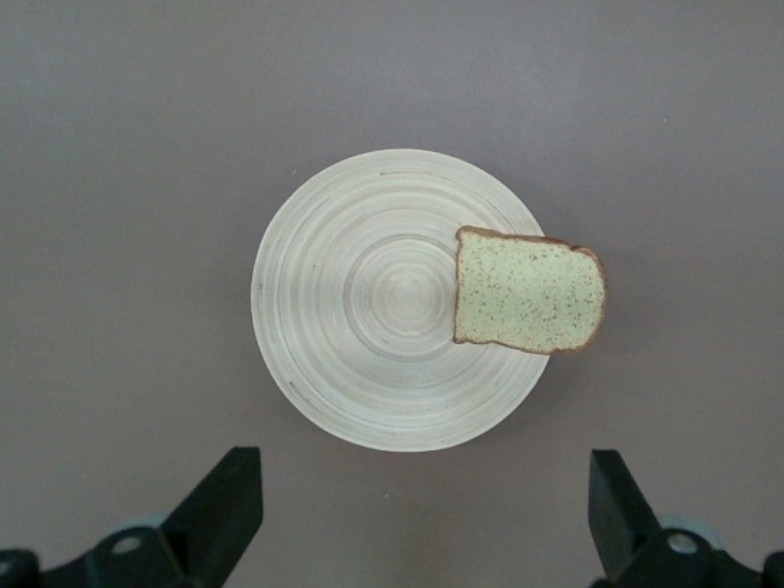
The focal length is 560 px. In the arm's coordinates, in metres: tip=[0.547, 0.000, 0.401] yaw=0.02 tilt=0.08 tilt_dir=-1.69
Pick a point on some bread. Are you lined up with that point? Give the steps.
Bread: at (531, 293)
Going straight down, the gripper lands at: (457, 248)
Gap right in the picture: about 0.068 m
Gap up in the picture: about -0.038 m
Picture right, in the arm's axes = (cos(yaw), sin(yaw)) = (cos(0.02), sin(0.02)) = (1.000, 0.020)
Picture up, in the arm's axes = (-sin(yaw), cos(yaw)) = (-0.020, 1.000)
Move = gap right * picture right + gap up * picture up = 0.068 * (1.000, 0.020) + (-0.038) * (-0.020, 1.000) = (0.069, -0.037) m
New position = tip + move = (0.547, 0.000) + (0.069, -0.037) = (0.616, -0.037) m
Length of the move = sqrt(0.069^2 + (-0.037)^2) = 0.078 m
Lined up (within 0.02 m)? 0.078 >= 0.02, so no
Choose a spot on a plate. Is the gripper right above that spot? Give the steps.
Plate: at (354, 264)
Going straight down, the gripper lands at: (457, 248)
Gap right in the picture: about -0.103 m
Gap up in the picture: about -0.016 m
Picture right, in the arm's axes = (cos(yaw), sin(yaw)) = (cos(0.02), sin(0.02)) = (1.000, 0.020)
Picture up, in the arm's axes = (-sin(yaw), cos(yaw)) = (-0.020, 1.000)
Move = gap right * picture right + gap up * picture up = -0.103 * (1.000, 0.020) + (-0.016) * (-0.020, 1.000) = (-0.103, -0.018) m
New position = tip + move = (0.547, 0.000) + (-0.103, -0.018) = (0.444, -0.018) m
Length of the move = sqrt((-0.103)^2 + (-0.018)^2) = 0.105 m
Lined up (within 0.02 m)? 0.105 >= 0.02, so no
